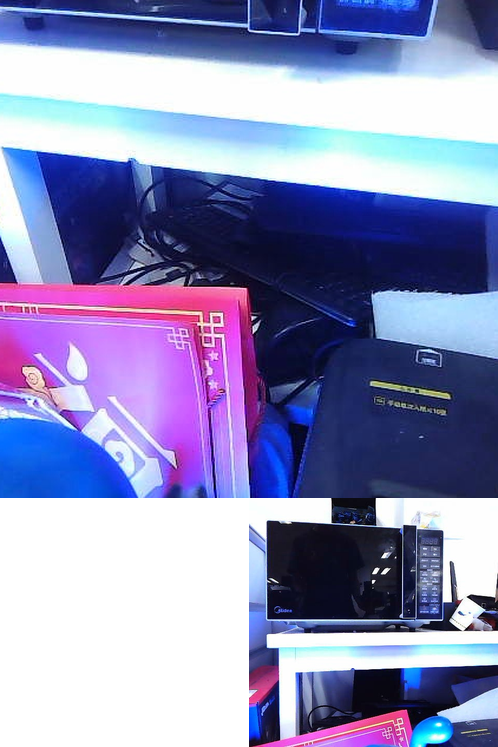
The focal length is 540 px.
In this wrist-cam shot, is the black shredder located at (466, 461) right of the fingers? Yes.
Distance of the black shredder located at (466, 461) from the lens in inches? 16.9
